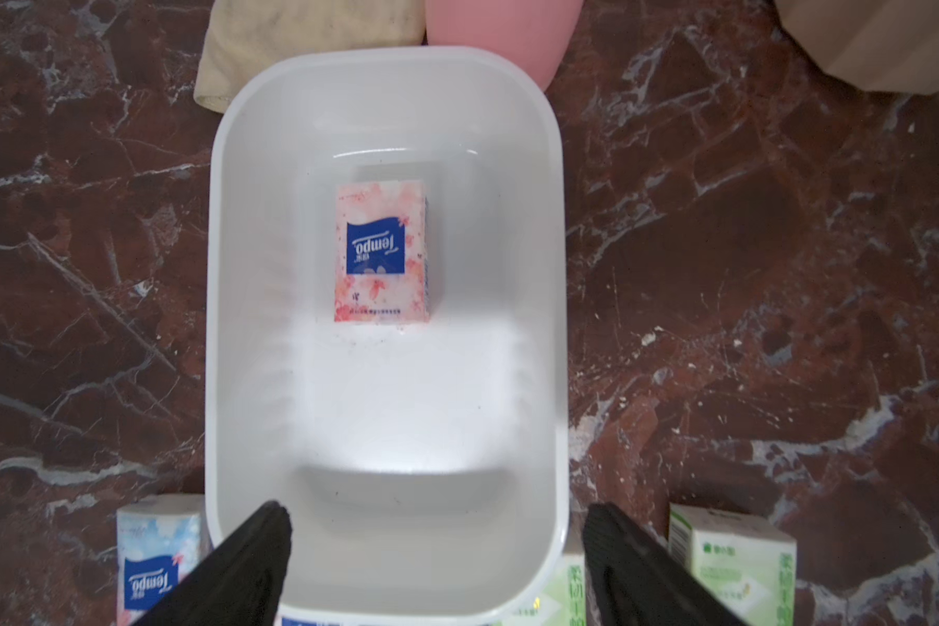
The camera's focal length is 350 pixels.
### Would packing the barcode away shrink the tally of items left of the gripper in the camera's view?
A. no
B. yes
A.

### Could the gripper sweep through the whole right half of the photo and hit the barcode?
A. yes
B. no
A.

